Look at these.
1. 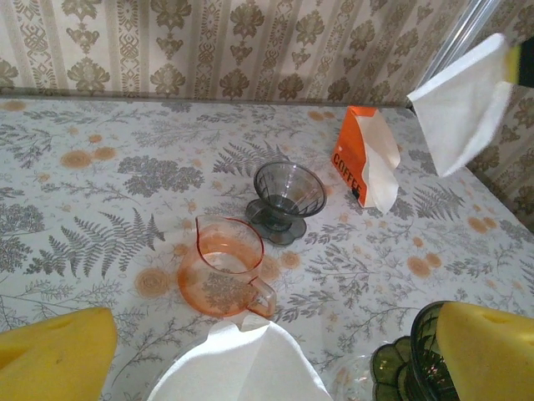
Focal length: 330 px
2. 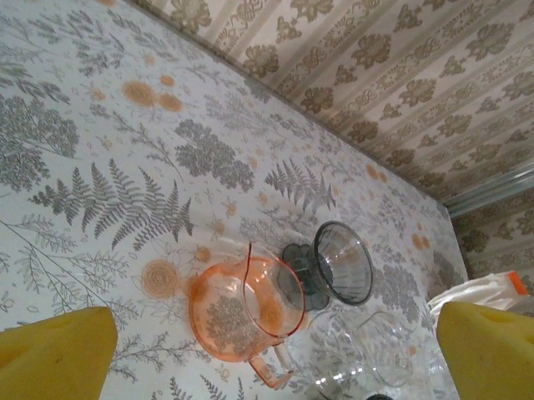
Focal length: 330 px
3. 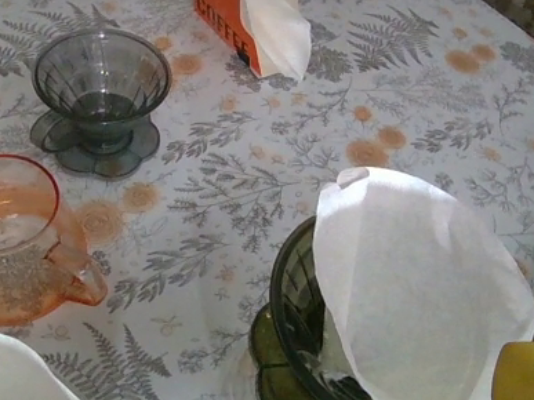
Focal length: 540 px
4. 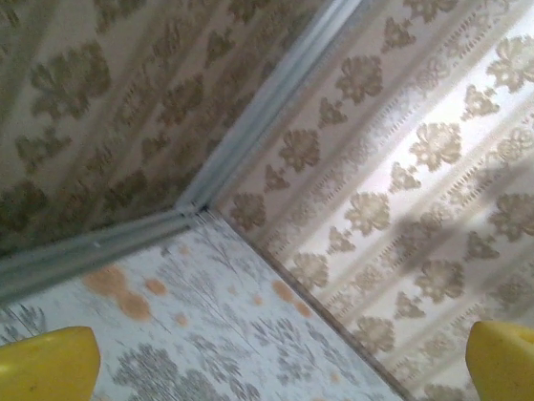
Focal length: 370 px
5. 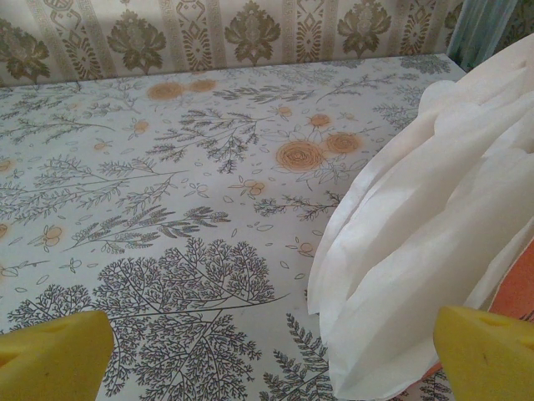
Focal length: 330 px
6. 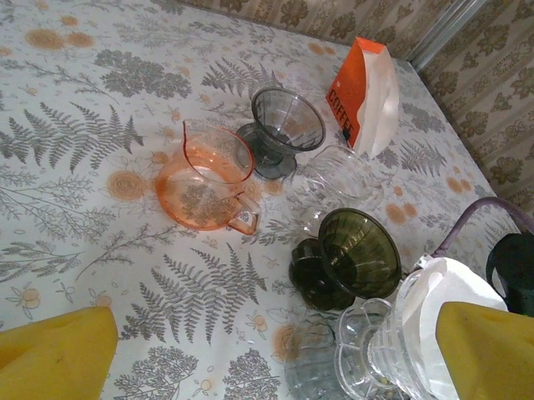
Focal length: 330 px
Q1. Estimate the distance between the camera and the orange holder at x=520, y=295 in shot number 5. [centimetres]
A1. About 11.0 cm.

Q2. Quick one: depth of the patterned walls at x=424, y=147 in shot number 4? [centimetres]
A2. Looks like 51.5 cm.

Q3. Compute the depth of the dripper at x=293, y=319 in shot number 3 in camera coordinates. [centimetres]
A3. The dripper at x=293, y=319 in shot number 3 sits about 23.1 cm away.

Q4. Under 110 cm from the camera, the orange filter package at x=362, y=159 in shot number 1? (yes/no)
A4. Yes

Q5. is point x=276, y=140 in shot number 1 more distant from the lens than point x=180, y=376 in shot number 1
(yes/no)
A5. Yes

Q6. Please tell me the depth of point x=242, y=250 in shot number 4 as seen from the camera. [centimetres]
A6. About 56.4 cm from the camera.

